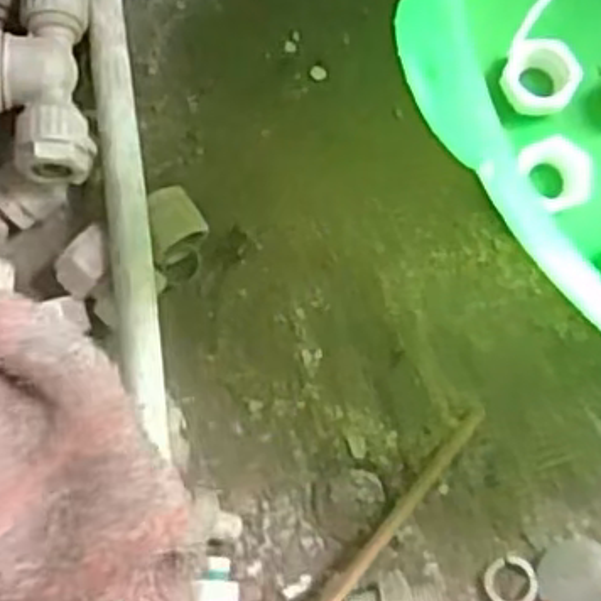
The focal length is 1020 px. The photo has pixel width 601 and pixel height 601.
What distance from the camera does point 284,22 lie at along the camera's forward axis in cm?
45.4

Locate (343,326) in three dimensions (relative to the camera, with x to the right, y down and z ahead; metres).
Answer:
(0.018, 0.011, 0.439)

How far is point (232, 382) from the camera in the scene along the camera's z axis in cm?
43.6

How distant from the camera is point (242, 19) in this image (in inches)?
17.88

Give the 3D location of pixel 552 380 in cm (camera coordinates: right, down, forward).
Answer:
(10.6, 3.3, 43.7)

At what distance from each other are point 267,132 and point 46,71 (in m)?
0.10

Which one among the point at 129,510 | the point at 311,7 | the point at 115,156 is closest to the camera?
the point at 129,510

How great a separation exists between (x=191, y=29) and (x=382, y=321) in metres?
0.16

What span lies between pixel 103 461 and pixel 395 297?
267 mm

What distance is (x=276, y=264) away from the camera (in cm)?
44.0

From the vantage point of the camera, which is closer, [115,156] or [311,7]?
[115,156]

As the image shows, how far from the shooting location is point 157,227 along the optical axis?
416 mm

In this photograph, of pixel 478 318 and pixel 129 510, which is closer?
pixel 129 510

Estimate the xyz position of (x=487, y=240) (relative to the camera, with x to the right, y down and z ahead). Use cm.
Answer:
(8.0, -2.6, 44.1)

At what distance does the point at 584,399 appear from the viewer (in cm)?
43.5

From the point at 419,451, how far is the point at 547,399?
5.8cm

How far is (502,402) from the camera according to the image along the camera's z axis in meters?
0.43

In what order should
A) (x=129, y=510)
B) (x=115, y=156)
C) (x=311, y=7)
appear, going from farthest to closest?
1. (x=311, y=7)
2. (x=115, y=156)
3. (x=129, y=510)

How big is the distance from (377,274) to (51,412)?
0.888 feet

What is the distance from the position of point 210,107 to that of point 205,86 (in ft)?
0.03

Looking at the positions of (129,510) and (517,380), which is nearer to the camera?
(129,510)

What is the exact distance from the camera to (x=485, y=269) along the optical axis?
44.0 centimetres

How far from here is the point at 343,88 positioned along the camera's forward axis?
45.1 cm
